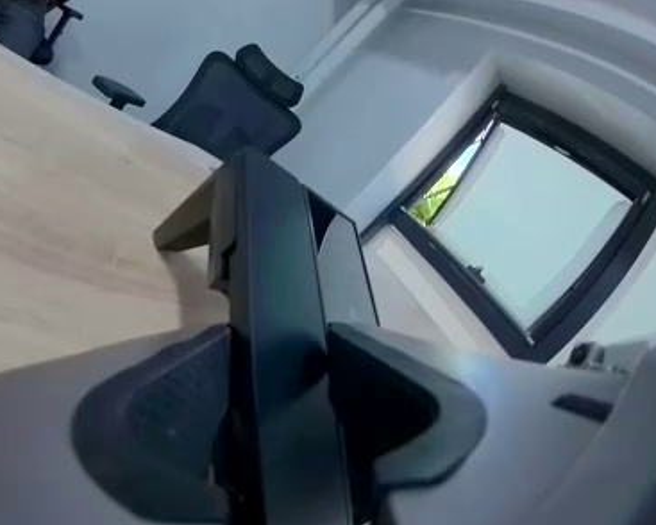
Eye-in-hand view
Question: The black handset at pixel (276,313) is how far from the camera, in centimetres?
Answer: 10.3

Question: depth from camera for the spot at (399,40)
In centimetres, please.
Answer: 120.4

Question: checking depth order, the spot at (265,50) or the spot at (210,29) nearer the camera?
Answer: spot at (210,29)

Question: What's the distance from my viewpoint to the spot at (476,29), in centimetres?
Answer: 96.1

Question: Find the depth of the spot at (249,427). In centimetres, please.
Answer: 8.2

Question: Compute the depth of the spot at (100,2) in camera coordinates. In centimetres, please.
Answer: 64.0

